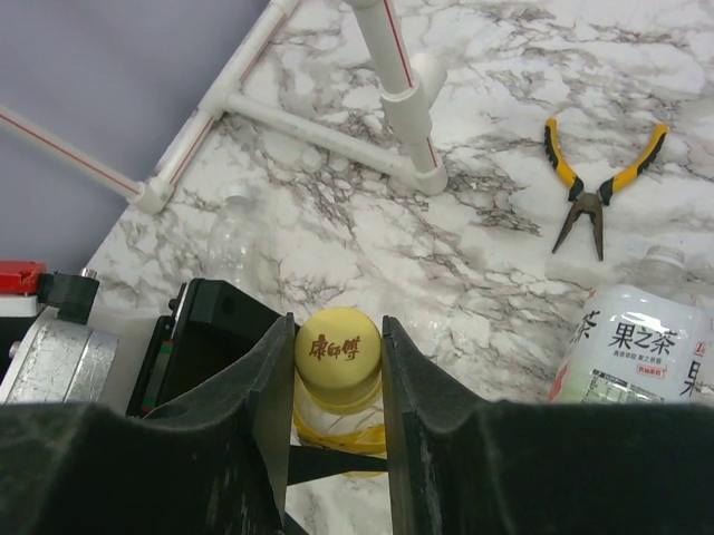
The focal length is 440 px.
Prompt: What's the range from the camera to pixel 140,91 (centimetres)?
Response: 64.7 cm

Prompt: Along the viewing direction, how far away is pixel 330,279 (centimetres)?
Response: 51.0 cm

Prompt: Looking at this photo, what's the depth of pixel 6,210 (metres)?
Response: 0.575 m

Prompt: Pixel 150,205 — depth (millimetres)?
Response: 620 mm

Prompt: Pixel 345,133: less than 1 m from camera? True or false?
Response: True

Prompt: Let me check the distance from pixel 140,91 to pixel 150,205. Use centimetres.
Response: 17.9 cm

